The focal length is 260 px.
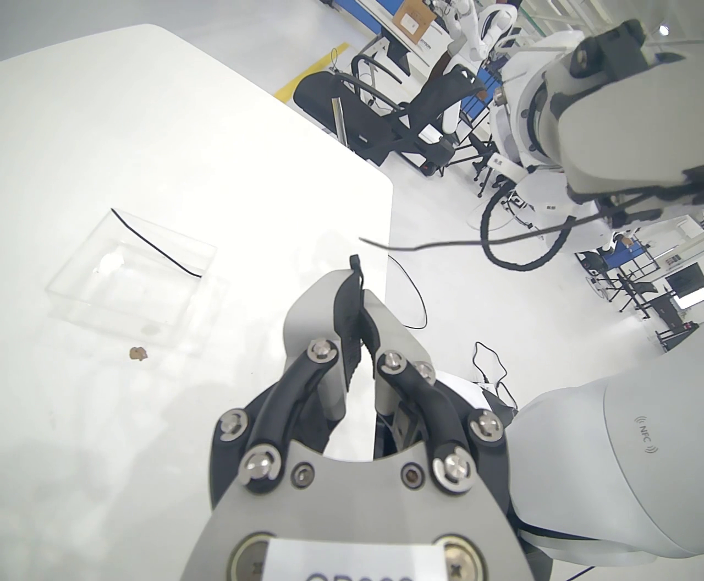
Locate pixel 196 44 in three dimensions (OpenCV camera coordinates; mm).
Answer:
(-1178, -1781, 1757)

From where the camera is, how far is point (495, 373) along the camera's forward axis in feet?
5.45

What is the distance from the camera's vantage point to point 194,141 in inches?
14.46

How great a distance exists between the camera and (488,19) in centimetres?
176.8

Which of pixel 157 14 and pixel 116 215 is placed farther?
pixel 157 14

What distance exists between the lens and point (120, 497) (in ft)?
0.54

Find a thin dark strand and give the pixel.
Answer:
(440, 245)

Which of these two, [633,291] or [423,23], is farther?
[633,291]

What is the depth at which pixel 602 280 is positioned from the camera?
3897 millimetres

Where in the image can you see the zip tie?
(356, 266)

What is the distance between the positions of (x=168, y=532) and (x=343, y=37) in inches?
205.31

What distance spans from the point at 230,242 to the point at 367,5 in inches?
85.52

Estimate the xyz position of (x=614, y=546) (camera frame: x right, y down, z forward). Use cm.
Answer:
(30.2, 30.2, 25.8)

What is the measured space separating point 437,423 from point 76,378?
262 mm

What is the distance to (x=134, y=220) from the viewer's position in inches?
10.51

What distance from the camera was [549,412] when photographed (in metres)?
0.36

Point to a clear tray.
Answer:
[181,236]

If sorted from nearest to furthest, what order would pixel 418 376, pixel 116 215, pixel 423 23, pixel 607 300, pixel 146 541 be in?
pixel 418 376 → pixel 146 541 → pixel 116 215 → pixel 423 23 → pixel 607 300

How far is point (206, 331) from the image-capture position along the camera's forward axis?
9.84 inches

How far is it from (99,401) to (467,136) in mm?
3914
